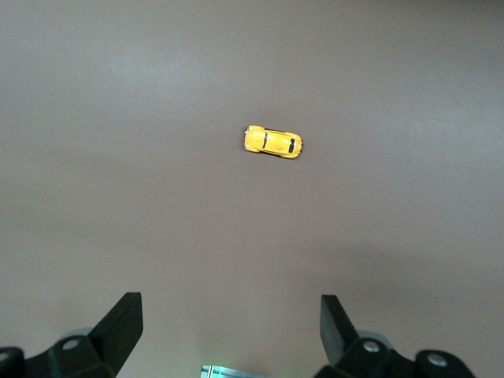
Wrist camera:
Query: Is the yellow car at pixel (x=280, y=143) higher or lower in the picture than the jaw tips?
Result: Higher
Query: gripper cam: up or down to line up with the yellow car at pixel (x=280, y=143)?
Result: Up
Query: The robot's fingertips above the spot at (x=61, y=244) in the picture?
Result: No
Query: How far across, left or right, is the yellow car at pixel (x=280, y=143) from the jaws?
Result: 2.5 in to the right
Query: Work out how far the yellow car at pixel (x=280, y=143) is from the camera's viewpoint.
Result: 21.8 in
